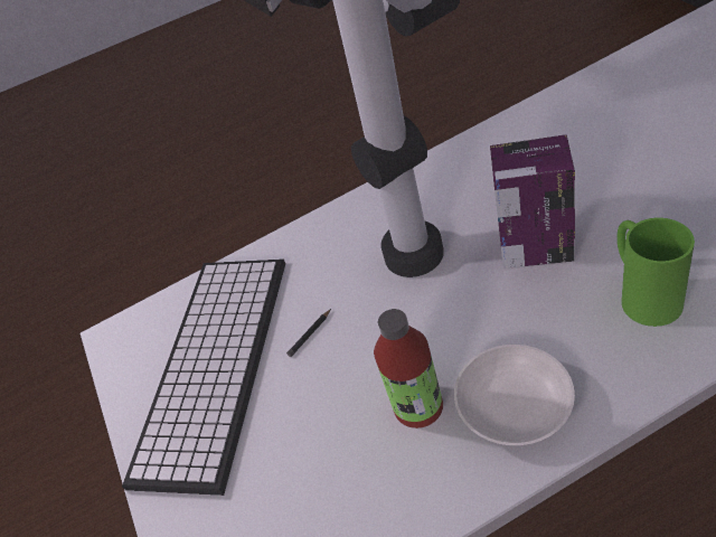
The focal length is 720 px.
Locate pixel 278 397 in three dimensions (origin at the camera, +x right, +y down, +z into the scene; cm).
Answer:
(-10.1, 16.3, 89.9)

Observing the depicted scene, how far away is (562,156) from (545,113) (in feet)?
1.09

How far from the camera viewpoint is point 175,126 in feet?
8.52

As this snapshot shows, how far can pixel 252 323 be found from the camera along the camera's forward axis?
3.183 ft

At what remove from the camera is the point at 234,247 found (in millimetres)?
2087

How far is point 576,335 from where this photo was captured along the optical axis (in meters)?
0.86

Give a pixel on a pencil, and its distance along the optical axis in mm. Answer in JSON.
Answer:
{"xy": [308, 333], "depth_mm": 947}

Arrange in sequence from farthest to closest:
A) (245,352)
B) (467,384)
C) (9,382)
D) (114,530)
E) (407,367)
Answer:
(9,382), (114,530), (245,352), (467,384), (407,367)

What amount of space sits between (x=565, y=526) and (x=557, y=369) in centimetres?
68.2

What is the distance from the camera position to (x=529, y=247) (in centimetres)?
92.5

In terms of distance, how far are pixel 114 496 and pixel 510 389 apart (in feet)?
3.73

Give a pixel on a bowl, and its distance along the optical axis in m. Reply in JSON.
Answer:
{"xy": [514, 395], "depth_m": 0.825}

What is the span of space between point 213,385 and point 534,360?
1.308 feet

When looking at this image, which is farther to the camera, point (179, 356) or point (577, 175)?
point (577, 175)

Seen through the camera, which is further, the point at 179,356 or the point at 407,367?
the point at 179,356

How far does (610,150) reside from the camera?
106.3 centimetres

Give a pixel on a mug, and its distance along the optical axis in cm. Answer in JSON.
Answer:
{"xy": [655, 280], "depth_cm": 79.2}

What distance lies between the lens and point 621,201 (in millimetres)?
991

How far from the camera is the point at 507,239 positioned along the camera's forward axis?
0.92 meters

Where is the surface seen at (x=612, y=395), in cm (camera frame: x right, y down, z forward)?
(28.1, 14.0, 80.3)

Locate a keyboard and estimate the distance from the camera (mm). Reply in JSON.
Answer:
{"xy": [207, 382], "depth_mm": 918}
